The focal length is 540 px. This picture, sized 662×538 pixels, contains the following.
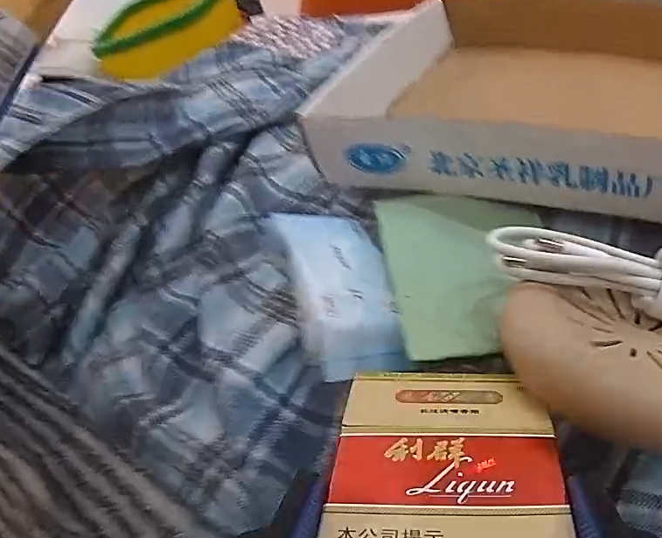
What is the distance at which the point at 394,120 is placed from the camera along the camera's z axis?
0.220 meters

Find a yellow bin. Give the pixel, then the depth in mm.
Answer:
(168, 25), 433 mm

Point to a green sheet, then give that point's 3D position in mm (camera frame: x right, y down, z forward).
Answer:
(448, 279), at (43, 4, 194)

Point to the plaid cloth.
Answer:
(142, 279)

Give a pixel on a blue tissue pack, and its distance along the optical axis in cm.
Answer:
(334, 288), 18.6 cm

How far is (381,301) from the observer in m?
0.186

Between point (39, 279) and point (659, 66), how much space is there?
0.405 m

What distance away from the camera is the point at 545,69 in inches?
12.23

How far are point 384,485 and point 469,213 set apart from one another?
0.475ft

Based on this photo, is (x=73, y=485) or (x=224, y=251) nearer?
(x=73, y=485)

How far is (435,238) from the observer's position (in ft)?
0.705

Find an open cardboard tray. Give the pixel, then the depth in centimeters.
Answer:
[588, 174], 18.9 centimeters

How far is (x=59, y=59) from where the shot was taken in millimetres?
489

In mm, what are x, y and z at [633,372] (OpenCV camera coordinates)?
(79, 26, 123)

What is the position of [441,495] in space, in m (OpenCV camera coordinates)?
(0.022, 0.048, 0.105)

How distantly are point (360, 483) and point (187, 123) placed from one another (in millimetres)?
305

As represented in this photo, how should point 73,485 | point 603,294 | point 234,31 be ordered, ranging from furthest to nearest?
point 234,31 > point 73,485 > point 603,294

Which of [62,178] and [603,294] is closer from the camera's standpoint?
[603,294]

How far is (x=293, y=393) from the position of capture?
0.206m

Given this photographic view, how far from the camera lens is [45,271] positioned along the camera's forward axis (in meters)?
0.298

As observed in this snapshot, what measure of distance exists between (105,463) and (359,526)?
11.7cm

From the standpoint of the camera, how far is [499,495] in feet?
0.337
